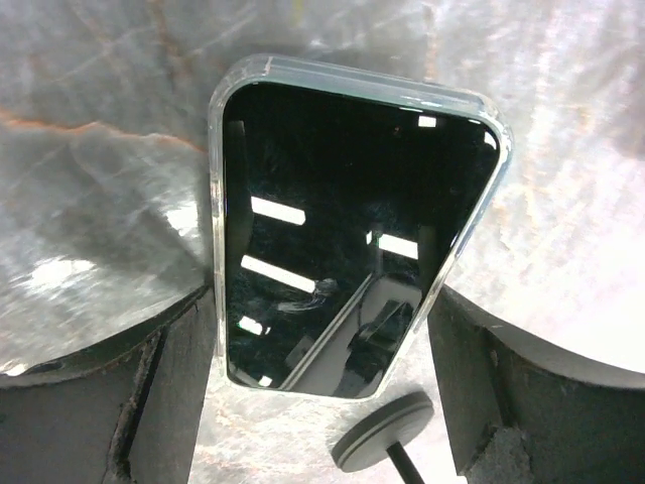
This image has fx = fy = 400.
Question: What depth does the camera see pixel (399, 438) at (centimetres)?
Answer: About 38.9 centimetres

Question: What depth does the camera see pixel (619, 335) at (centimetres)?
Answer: About 76.8 centimetres

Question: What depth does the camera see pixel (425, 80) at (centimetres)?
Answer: About 13.3 centimetres

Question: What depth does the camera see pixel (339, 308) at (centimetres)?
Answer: About 14.3 centimetres

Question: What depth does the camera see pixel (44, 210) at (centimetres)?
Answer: About 10.1 centimetres

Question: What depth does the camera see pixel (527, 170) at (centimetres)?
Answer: About 20.5 centimetres

